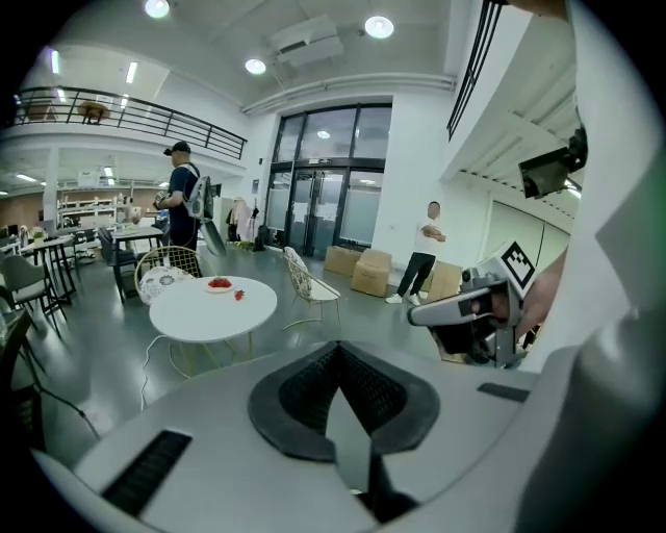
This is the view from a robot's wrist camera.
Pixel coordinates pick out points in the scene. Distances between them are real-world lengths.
What's the spatial distance between the spot at (423, 336) and the spot at (455, 318)? Tell me briefly.

roughly 1.85 metres

What's the spatial distance between the spot at (392, 338) and the spot at (342, 198)? Tell me briefly.

roughly 3.41 metres

What's the spatial distance between the spot at (222, 157) and the spot at (452, 251)? Tell me briefly.

roughly 6.55 metres

Say which is more distant from the camera: the spot at (342, 198) or the spot at (452, 251). Answer in a sentence.

The spot at (342, 198) is further away.

So which is further, the spot at (388, 224) or the spot at (392, 338)? Tell me briefly.

Probably the spot at (388, 224).

